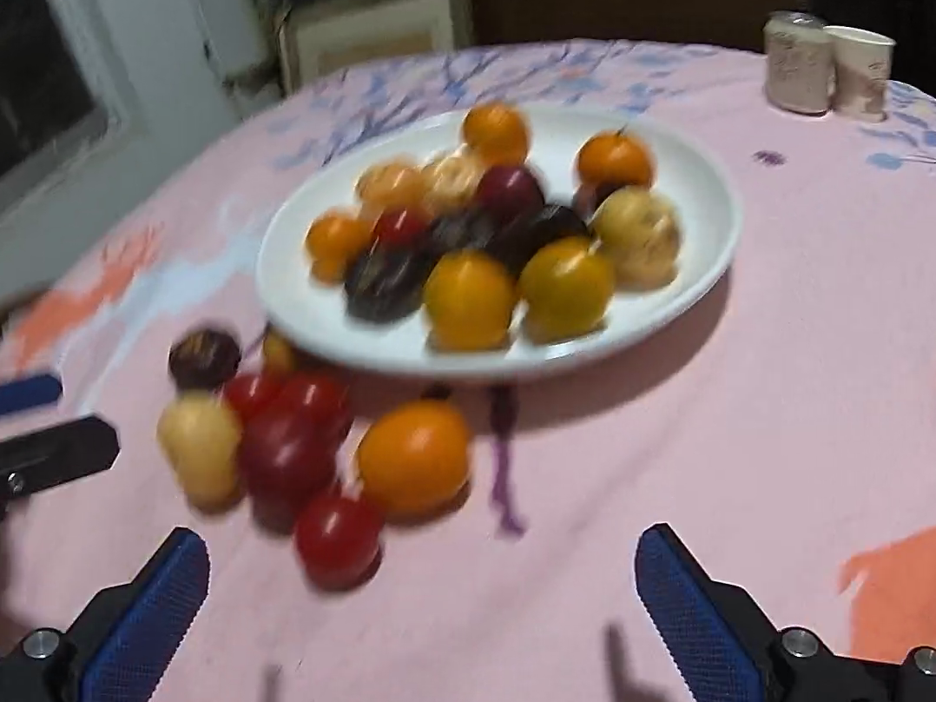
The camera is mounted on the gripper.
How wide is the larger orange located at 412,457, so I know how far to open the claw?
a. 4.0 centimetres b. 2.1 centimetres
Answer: a
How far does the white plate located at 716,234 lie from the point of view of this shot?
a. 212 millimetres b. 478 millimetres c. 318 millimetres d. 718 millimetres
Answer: a
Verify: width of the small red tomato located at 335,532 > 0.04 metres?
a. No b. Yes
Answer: a
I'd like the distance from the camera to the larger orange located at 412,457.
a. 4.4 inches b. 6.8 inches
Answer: b
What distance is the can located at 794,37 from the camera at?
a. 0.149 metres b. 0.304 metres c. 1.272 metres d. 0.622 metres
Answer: b
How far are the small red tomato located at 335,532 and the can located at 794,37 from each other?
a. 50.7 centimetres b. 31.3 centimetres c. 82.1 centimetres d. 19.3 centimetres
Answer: a
